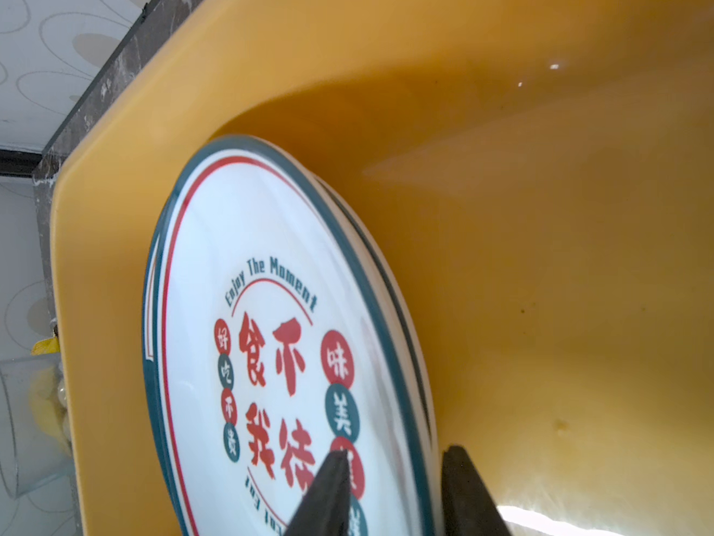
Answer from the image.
Should the hand be moved left or right to match up with the plate at (x=286, y=369)?
Answer:
Left
how far in front of the tool tip is the plate at (x=286, y=369), along the approach
Answer:
4.7 cm
